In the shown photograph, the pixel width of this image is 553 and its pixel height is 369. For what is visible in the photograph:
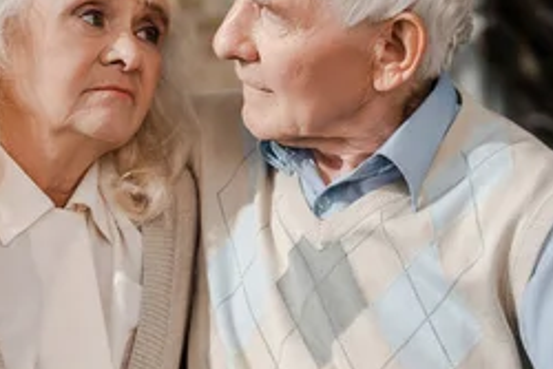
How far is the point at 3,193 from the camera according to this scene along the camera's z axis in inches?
71.6

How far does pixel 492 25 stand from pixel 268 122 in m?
4.99

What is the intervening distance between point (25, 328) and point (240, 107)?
0.44 metres

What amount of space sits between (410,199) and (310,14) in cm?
23

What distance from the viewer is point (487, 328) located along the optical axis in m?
1.75

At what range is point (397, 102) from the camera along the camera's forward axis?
191 centimetres

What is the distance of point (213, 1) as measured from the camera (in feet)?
24.9

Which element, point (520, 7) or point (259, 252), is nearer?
point (259, 252)

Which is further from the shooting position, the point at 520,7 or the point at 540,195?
the point at 520,7

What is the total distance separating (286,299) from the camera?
1.84 meters

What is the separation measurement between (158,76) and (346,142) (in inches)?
9.3

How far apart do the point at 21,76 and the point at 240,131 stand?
1.00 ft

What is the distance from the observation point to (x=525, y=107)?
6881 millimetres

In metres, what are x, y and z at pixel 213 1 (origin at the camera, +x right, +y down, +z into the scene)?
(-0.29, -0.84, 7.58)

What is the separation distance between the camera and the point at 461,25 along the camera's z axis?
6.35 ft

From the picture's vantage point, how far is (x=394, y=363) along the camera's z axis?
5.84 feet

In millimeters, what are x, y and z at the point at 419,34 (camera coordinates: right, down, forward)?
(159, -168, 1873)

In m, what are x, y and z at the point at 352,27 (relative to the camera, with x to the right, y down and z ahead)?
(0.08, -0.17, 1.85)

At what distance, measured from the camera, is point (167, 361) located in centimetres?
186

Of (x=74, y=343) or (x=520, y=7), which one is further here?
(x=520, y=7)

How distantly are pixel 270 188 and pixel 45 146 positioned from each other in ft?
0.89
